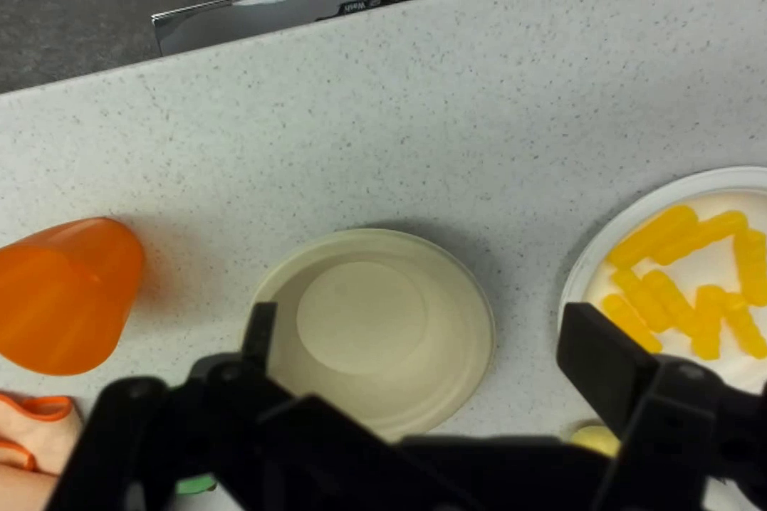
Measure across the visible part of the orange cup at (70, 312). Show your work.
Real size ≈ 7.6 cm
Edge pixels: (37, 233), (93, 367)
Size in the image = sqrt((93 - 37)^2 + (367 - 233)^2) = 145 px
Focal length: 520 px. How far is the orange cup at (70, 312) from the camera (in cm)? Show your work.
Depth = focal length * real size / size in the image = 520 * 7.6 / 145 = 27.3 cm
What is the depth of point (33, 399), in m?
0.387
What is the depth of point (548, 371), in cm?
37.0
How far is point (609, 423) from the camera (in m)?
0.134
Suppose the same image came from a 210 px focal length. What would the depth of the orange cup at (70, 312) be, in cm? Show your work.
Depth = focal length * real size / size in the image = 210 * 7.6 / 145 = 11.0 cm
